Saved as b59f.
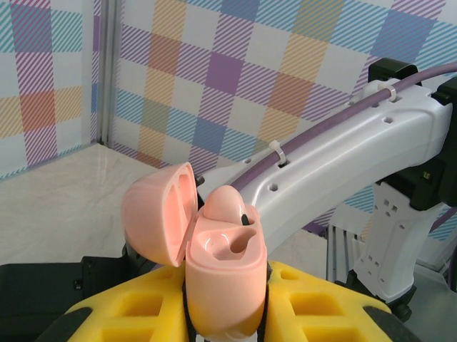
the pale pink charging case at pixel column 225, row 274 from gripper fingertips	3.6 centimeters
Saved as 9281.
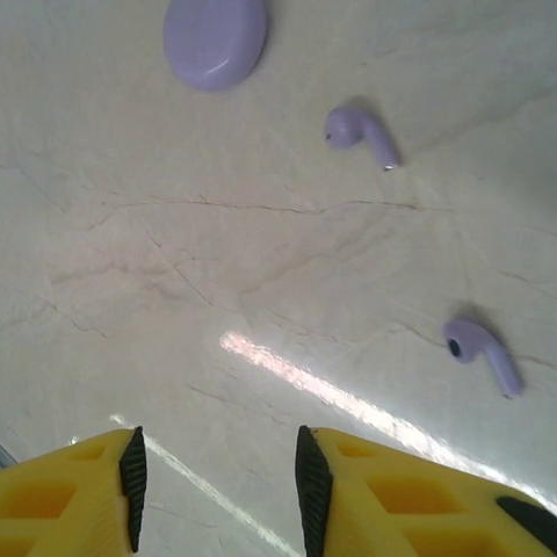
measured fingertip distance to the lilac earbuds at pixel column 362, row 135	13.4 centimeters
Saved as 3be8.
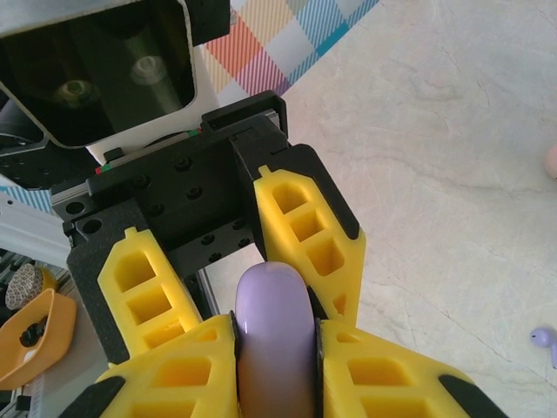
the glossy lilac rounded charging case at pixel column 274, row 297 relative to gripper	0.1 centimeters left; 1.7 centimeters up; 0.3 centimeters back
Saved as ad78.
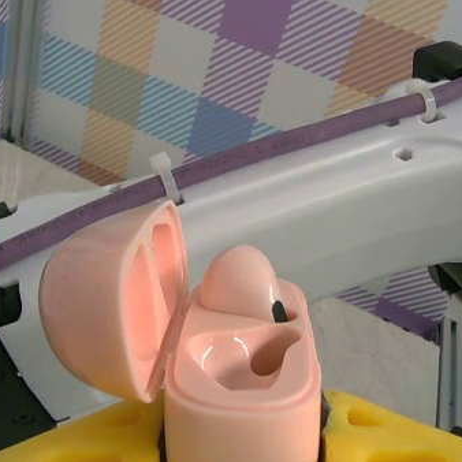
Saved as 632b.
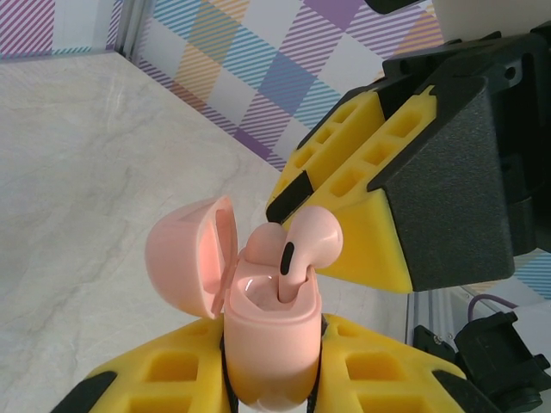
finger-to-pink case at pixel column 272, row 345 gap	3.4 centimeters
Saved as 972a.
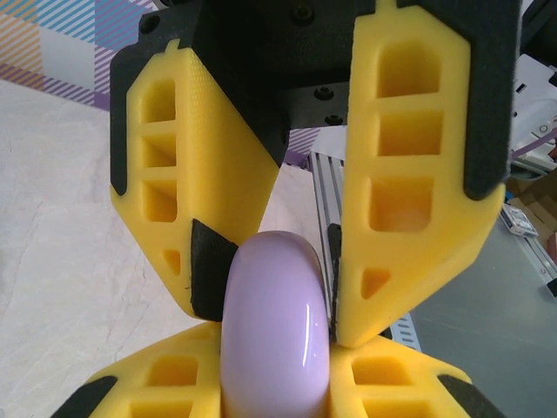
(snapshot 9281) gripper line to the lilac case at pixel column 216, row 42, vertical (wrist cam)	7.8 centimeters up
